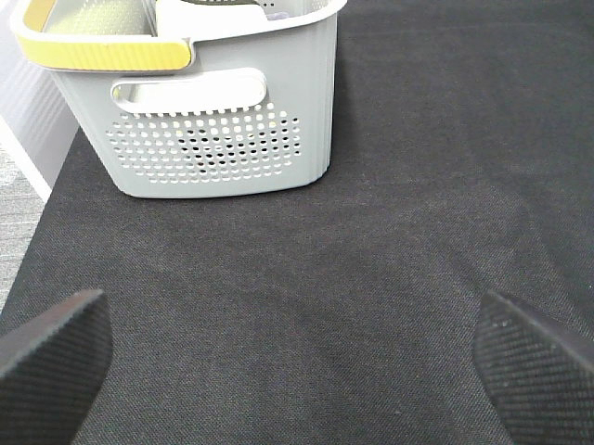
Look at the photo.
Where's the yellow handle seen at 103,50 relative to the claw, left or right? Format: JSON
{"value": "left"}
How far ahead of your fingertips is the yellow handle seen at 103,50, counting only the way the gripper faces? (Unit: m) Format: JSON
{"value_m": 0.238}
